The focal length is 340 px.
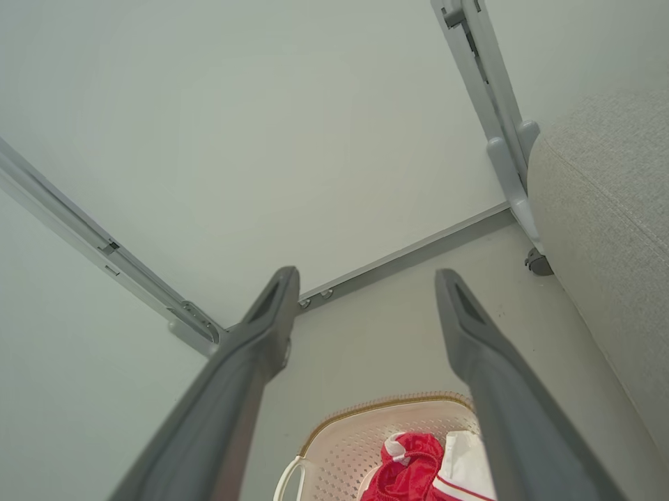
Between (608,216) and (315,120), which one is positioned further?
(315,120)

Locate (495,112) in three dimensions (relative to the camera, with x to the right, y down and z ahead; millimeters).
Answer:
(328, -283, 676)

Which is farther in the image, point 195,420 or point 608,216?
point 608,216

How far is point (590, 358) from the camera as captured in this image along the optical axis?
0.51 metres

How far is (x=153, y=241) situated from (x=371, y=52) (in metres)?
0.74

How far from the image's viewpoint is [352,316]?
931mm

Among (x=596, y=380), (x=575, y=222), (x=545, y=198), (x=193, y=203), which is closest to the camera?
(x=575, y=222)

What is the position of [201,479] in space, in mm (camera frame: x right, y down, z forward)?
(-22, 37, 56)

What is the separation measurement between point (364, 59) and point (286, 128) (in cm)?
21.3

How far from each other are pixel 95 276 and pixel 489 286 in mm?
924

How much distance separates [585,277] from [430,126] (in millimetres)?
468

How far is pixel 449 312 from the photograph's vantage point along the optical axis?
0.305 feet

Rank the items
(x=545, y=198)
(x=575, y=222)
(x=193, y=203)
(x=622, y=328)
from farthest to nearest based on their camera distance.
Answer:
1. (x=193, y=203)
2. (x=545, y=198)
3. (x=575, y=222)
4. (x=622, y=328)

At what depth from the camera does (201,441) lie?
61 millimetres

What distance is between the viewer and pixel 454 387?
1.997 feet

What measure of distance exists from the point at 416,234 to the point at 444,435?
484mm

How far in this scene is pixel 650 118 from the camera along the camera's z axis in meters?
0.30

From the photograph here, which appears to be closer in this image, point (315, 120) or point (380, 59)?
point (380, 59)

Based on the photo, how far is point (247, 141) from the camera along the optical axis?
2.515 ft

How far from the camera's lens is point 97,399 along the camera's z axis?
74.8 centimetres

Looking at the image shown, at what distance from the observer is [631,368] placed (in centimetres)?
30.1

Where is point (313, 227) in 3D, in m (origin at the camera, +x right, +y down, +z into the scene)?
(-0.054, -0.060, 0.881)

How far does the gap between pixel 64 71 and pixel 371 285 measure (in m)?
0.86
